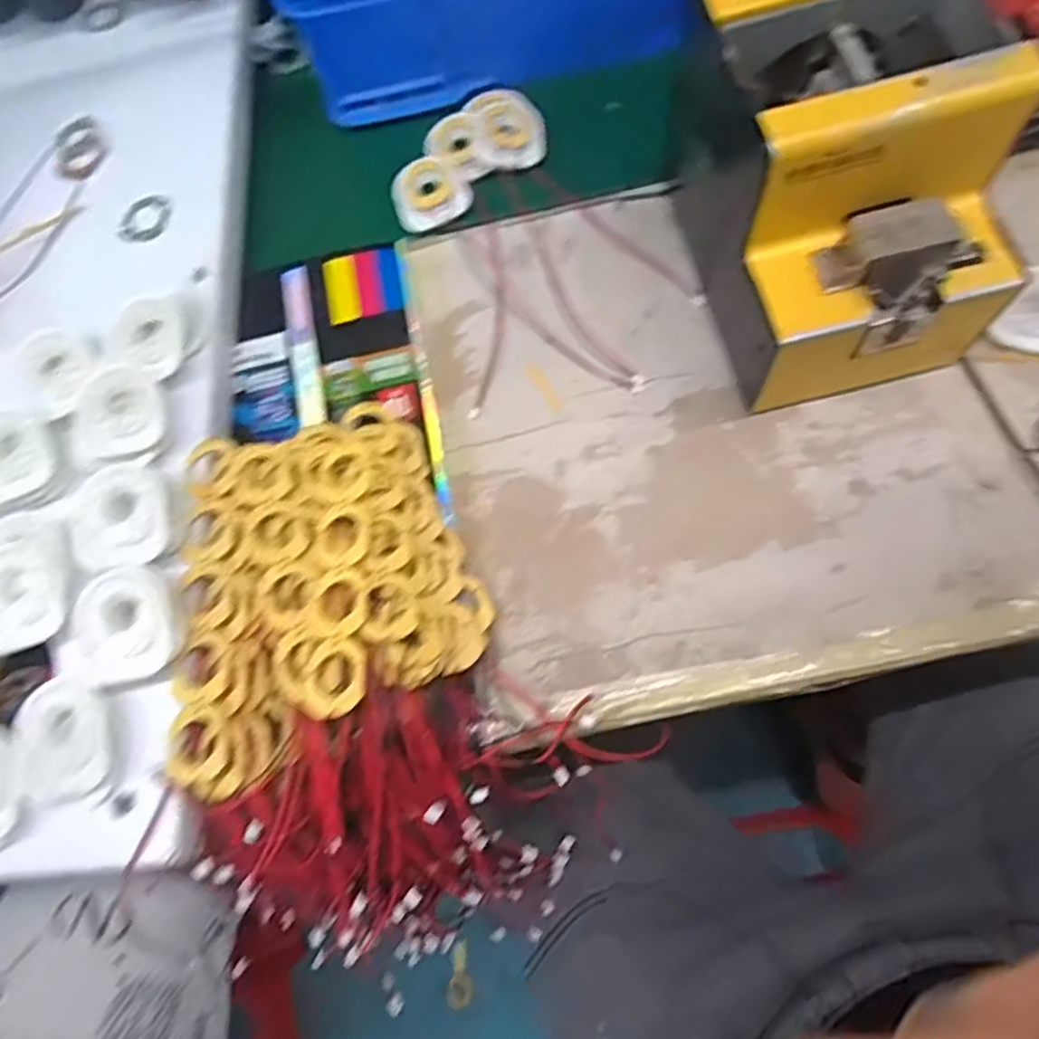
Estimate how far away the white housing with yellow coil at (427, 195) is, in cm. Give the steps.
Edges: (395, 212), (469, 183)
Real size: about 5.8 cm
Size in the image = sqrt((469 - 395)^2 + (212 - 183)^2) = 79 px
Focal length: about 690 px
Distance = focal length * real size / size in the image = 690 * 5.8 / 79 = 50.7 cm
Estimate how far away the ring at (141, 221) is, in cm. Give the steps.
Edges: (121, 219), (170, 219)
Real size: about 3.4 cm
Size in the image = 170 - 121 = 49 px
Distance = focal length * real size / size in the image = 690 * 3.4 / 49 = 47.9 cm
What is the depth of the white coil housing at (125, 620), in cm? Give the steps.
Edges: (125, 568), (125, 684)
Real size: about 6.1 cm
Size in the image = 684 - 568 = 116 px
Distance = focal length * real size / size in the image = 690 * 6.1 / 116 = 36.3 cm
